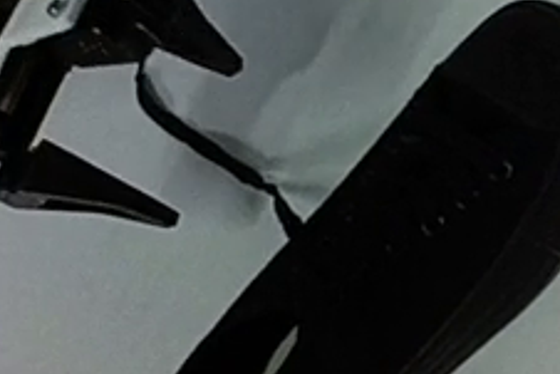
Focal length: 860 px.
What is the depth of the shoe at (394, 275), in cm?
33.5
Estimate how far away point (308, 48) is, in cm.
46.0
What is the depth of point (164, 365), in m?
0.404
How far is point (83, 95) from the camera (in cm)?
55.4
